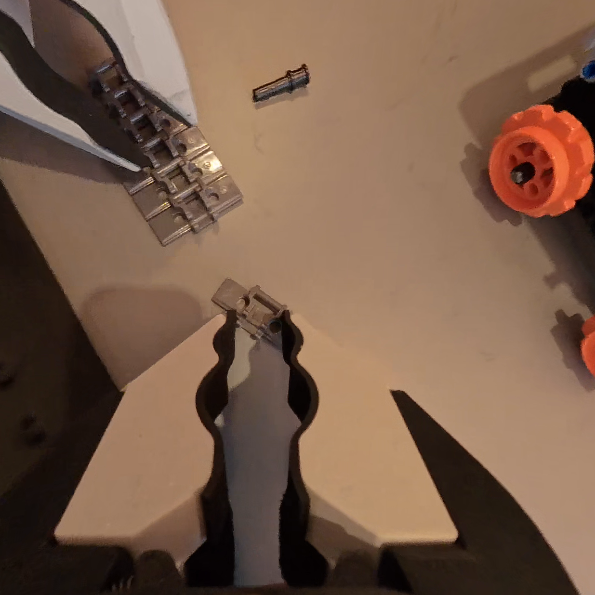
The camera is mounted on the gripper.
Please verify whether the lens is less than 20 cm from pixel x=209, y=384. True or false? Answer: true
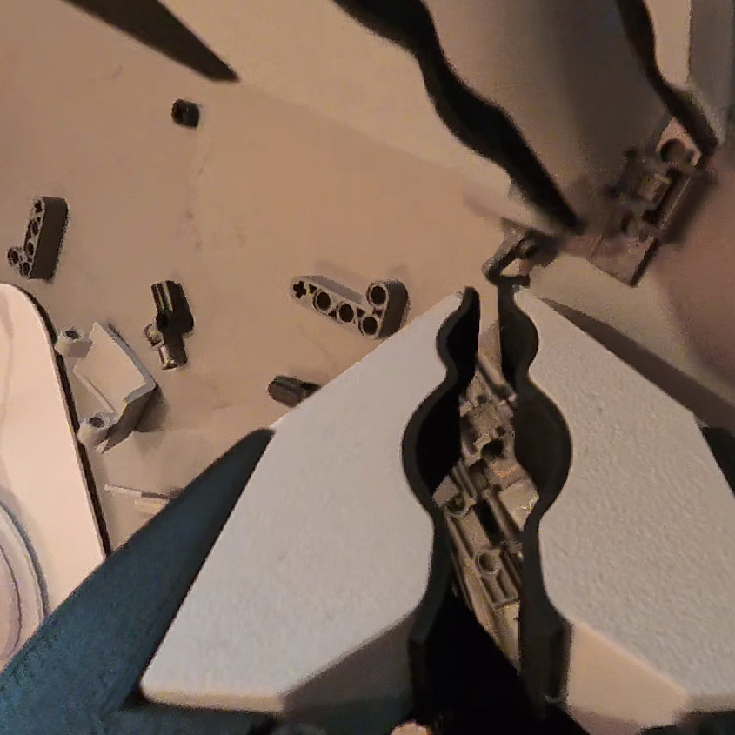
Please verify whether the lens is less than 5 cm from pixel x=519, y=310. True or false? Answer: false
